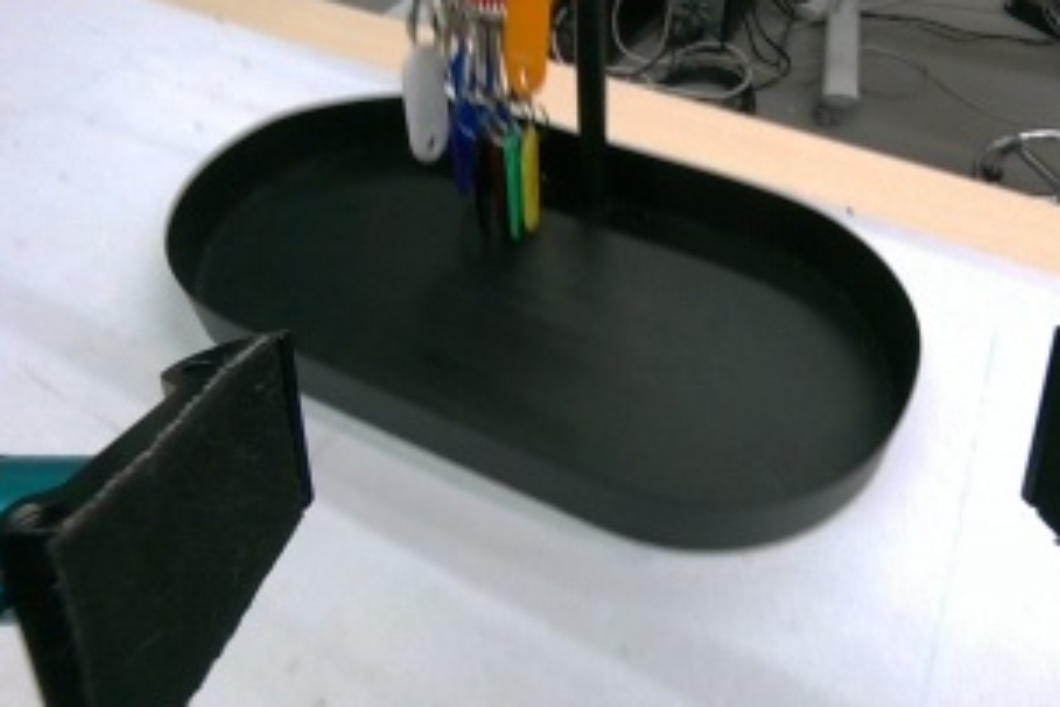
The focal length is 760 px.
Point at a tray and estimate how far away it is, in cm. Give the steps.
Position in the image: (631, 369)
Opposite edges: (182, 192), (892, 429)
Span in pixels = √((892 - 182)² + (429 - 192)²) = 749 px
Actual span ≈ 29.4 cm
Depth = focal length · actual span / span in pixels = 760 · 29.4 / 749 = 29.8 cm
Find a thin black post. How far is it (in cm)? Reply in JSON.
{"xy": [596, 68], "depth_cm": 28.9}
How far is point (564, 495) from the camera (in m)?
0.237
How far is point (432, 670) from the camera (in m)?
0.215
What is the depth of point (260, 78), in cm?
42.9
